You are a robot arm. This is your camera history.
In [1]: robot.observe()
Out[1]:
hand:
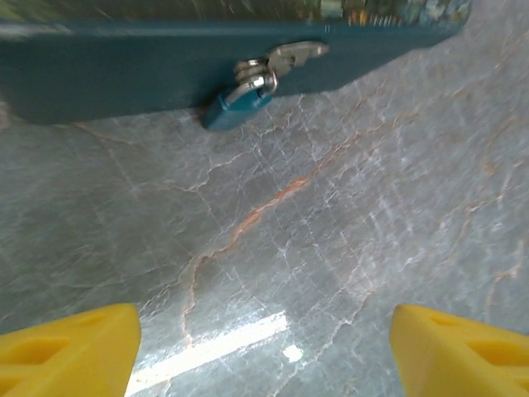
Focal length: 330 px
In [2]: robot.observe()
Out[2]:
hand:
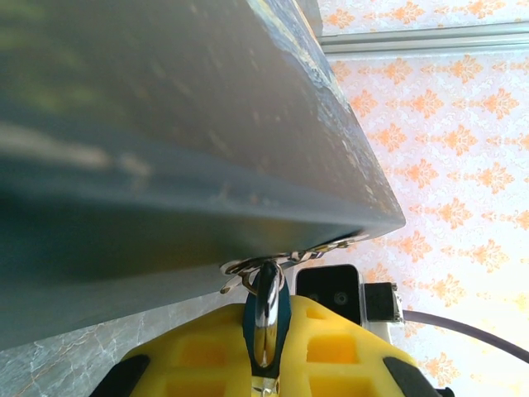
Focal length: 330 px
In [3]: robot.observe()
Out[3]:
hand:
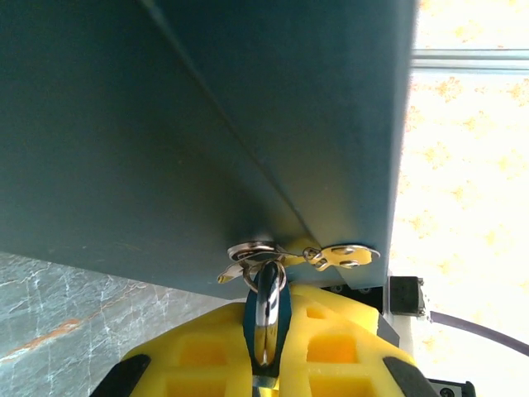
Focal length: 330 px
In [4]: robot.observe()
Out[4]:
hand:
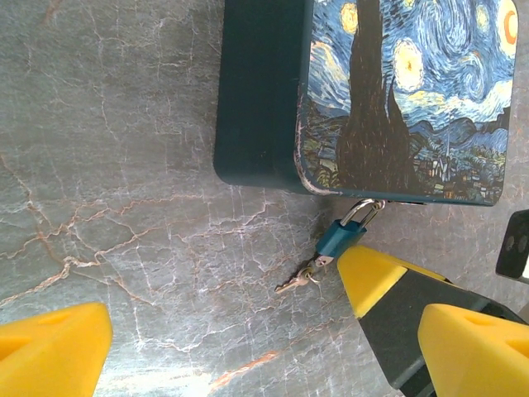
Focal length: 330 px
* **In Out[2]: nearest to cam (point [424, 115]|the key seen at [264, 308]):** The key seen at [264, 308].
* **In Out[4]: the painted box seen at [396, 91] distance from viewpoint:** 14 cm.
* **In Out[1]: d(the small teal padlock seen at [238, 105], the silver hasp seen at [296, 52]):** 4 cm.
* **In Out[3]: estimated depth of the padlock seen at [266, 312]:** 7 cm.
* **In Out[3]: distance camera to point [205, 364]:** 7 cm.
